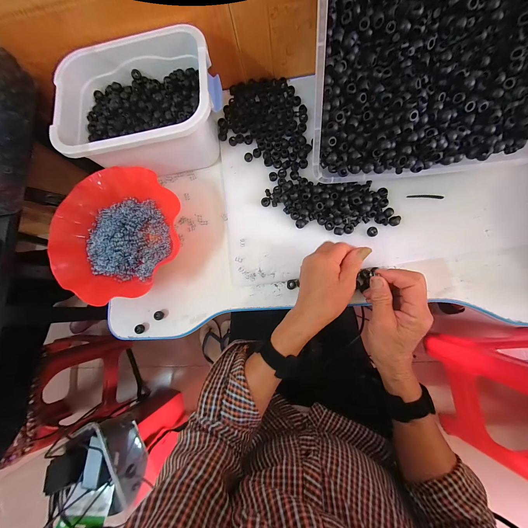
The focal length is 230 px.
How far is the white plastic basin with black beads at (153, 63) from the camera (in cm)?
39.3
